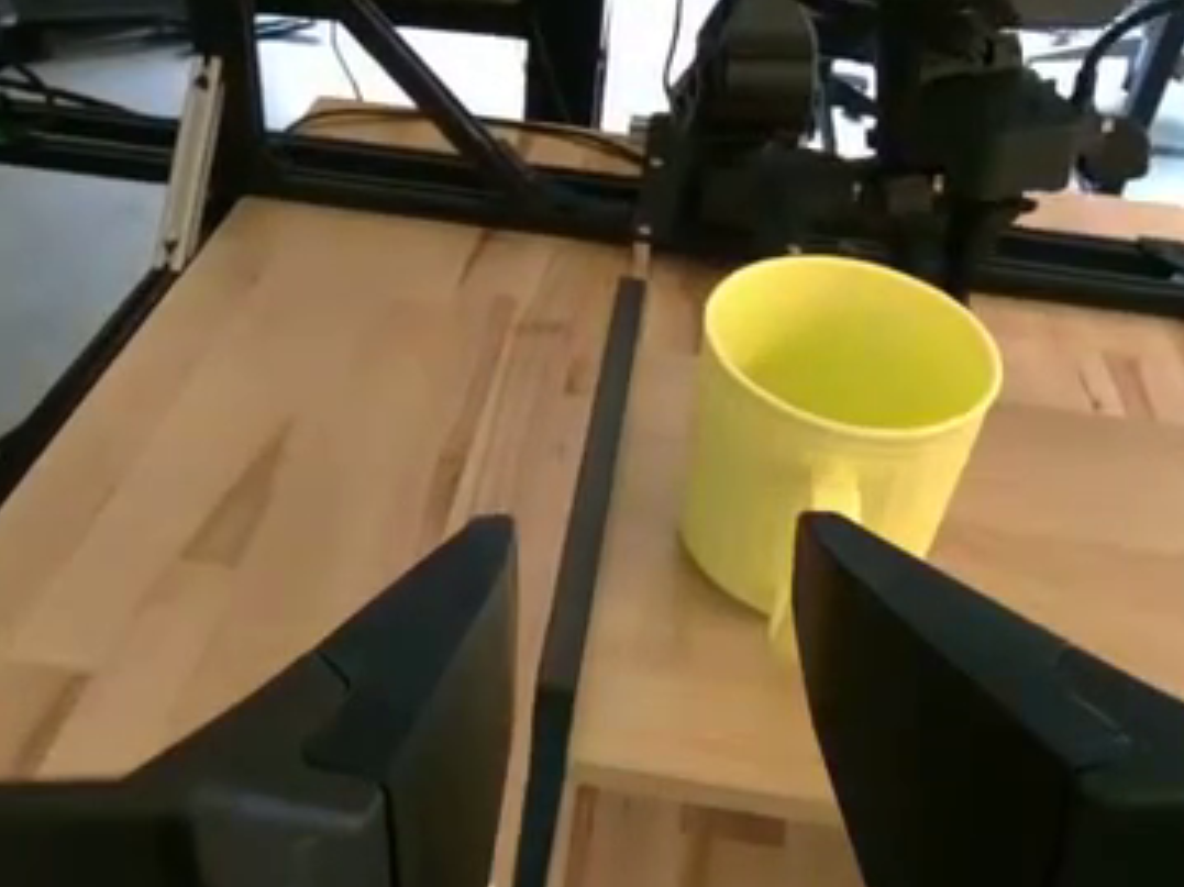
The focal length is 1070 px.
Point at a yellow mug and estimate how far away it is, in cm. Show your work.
Location: (852, 361)
Opposite edges: (743, 600), (887, 270)
Span in pixels = sqrt((887 - 743)^2 + (600 - 270)^2) = 360 px
True span: about 11.4 cm
Depth = focal length * true span / span in pixels = 1070 * 11.4 / 360 = 33.9 cm
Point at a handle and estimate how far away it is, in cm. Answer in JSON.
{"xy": [829, 486], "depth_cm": 27.9}
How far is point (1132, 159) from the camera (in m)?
0.470
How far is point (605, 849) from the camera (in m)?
0.431
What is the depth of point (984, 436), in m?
0.425
